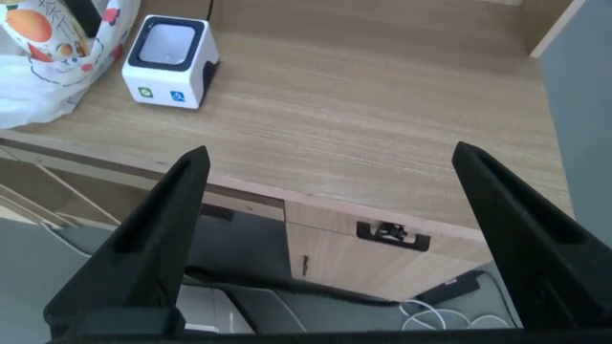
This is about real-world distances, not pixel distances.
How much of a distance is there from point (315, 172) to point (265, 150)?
7.2cm

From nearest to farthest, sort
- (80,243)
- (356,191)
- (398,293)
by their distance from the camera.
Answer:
(356,191)
(398,293)
(80,243)

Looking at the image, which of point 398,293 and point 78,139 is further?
point 398,293

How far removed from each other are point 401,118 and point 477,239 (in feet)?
0.618

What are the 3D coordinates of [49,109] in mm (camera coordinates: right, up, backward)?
(-340, 84, -411)

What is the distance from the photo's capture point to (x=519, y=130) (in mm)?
448

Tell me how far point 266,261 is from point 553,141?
2.768ft

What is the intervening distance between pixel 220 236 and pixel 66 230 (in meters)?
0.549

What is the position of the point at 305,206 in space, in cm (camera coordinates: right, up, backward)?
(-0.1, -4.9, -45.3)

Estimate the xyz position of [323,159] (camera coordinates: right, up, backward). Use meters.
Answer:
(0.023, 0.018, -0.410)

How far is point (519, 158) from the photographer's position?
1.393ft

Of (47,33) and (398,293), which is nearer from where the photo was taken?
(47,33)

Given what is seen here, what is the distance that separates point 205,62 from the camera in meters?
0.439

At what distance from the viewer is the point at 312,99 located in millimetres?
460

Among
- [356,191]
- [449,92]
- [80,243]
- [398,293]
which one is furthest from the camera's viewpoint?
[80,243]

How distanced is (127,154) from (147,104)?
8.5cm

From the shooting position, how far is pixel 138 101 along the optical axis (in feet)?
1.468

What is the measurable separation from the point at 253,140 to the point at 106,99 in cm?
22.8

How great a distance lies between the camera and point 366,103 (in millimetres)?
461

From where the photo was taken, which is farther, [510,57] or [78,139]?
[510,57]

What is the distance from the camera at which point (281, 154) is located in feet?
1.349

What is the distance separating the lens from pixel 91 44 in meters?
0.503

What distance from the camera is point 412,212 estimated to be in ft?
1.239
